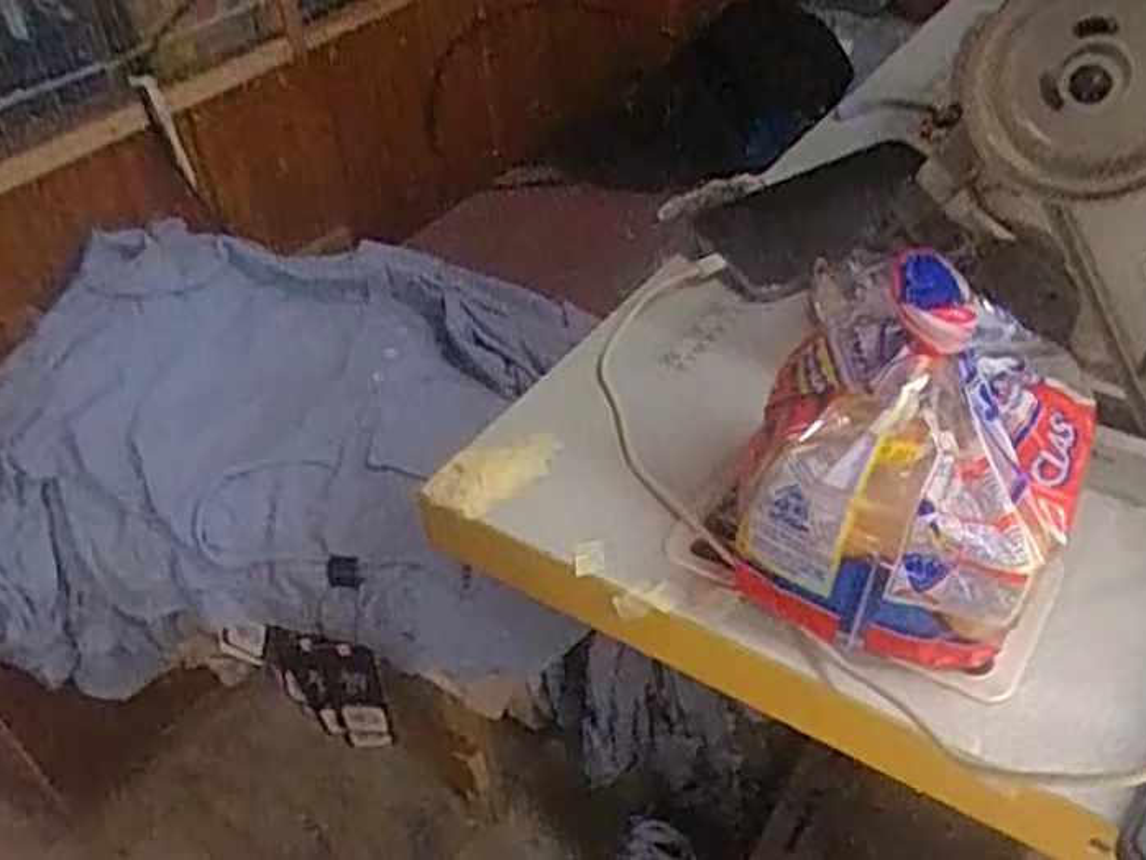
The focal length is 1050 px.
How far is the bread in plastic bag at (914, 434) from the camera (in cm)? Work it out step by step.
Opposite edges: (949, 261), (800, 630)
Real size: about 15.2 cm
Size in the image = sqrt((949 - 800)^2 + (630 - 261)^2) = 398 px
Depth = focal length * real size / size in the image = 1050 * 15.2 / 398 = 40.1 cm
